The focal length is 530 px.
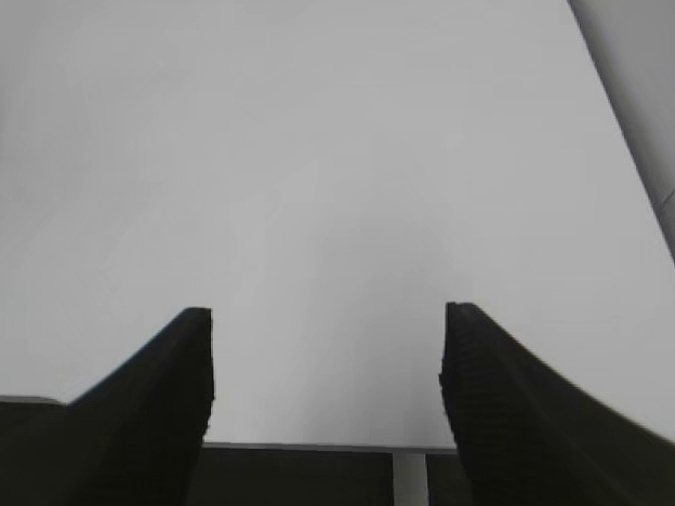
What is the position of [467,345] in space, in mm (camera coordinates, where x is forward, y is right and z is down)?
(102, 25, 18)

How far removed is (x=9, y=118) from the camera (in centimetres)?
45.2

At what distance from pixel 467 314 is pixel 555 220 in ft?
1.14

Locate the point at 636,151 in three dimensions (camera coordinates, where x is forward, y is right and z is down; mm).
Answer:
(504, 283, -96)

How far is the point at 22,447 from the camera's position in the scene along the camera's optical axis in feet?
0.23

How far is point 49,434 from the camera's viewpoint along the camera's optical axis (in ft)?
0.24

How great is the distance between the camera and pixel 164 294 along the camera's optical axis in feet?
1.23

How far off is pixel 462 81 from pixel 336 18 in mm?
149

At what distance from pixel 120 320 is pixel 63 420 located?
1.010 ft

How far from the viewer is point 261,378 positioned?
348mm

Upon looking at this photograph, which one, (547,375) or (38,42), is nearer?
(547,375)

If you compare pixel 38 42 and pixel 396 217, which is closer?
pixel 396 217

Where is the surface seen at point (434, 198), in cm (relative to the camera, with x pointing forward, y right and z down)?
(43.0, 7.9, -4.4)

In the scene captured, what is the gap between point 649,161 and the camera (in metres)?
0.49

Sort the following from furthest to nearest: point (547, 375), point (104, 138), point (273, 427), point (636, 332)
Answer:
point (104, 138) → point (636, 332) → point (273, 427) → point (547, 375)

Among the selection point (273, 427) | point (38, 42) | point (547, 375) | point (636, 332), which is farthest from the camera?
point (38, 42)

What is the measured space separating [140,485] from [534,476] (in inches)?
2.18

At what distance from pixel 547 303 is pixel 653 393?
0.09 meters

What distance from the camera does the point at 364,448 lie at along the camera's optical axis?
333mm

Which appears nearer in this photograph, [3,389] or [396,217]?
[3,389]

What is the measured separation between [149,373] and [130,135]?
40.5cm

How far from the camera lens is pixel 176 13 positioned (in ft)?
1.76

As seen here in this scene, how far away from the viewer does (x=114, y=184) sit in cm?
42.2
